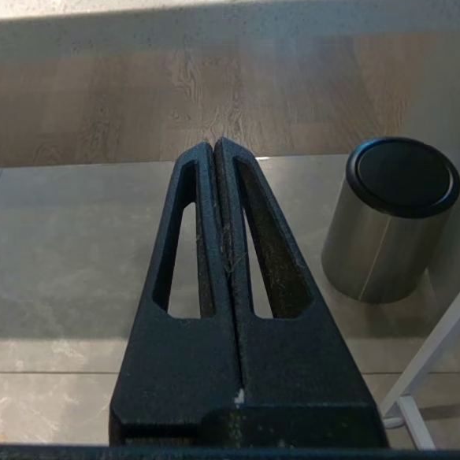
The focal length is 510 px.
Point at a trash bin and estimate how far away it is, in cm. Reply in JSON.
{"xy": [401, 187], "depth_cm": 92.1}
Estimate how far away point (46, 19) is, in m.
0.418
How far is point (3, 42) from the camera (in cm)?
43.5
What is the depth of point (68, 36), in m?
0.430
